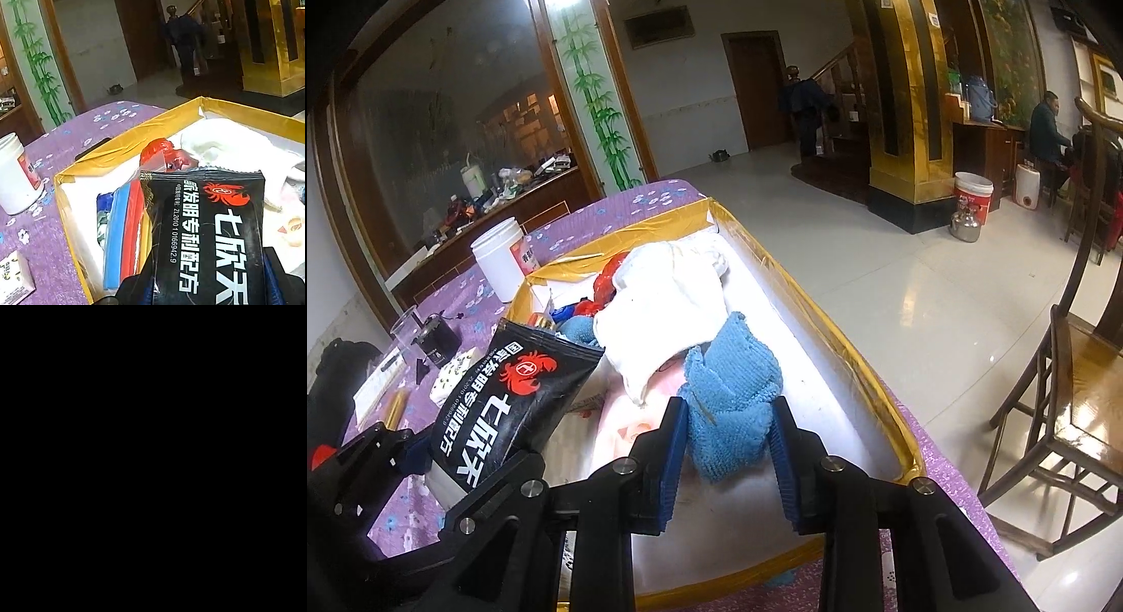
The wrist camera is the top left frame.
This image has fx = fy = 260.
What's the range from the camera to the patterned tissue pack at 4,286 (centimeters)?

Roughly 20.2 cm.

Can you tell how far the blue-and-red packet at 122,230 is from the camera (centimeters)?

Roughly 17.8 cm.

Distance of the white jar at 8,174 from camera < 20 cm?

Nope.

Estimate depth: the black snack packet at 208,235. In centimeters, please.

Roughly 10.1 cm.

